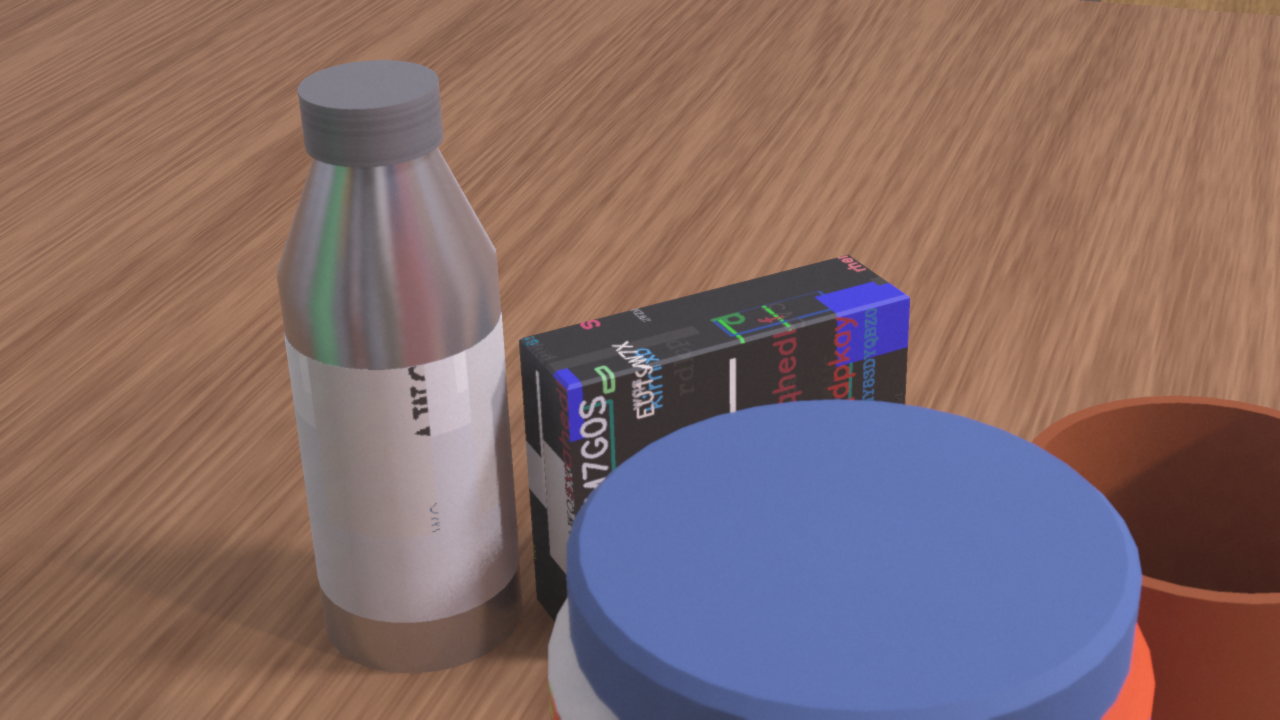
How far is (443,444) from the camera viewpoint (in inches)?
16.17

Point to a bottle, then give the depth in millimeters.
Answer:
(398,379), 400 millimeters

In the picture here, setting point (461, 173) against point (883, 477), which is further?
point (461, 173)

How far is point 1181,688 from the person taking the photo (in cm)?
33.5

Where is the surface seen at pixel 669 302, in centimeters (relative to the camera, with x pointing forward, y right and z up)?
(43.9, 0.7, 1.4)

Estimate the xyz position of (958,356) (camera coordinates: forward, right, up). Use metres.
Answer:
(0.567, 0.098, 0.001)

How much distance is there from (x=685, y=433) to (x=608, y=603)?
0.149 feet

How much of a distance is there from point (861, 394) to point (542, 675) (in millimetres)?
102

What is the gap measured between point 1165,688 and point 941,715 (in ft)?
0.408

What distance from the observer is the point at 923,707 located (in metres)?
0.228

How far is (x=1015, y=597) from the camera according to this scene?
0.247 meters

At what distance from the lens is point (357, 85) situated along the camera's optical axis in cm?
39.2

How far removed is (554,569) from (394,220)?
0.331ft

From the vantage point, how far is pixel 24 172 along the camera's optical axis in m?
0.719

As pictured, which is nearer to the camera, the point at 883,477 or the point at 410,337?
the point at 883,477

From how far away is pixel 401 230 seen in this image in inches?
15.38

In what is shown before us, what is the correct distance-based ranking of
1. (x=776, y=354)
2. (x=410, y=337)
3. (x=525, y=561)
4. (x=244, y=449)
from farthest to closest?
(x=244, y=449) → (x=525, y=561) → (x=776, y=354) → (x=410, y=337)

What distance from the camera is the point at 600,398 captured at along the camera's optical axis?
0.410m
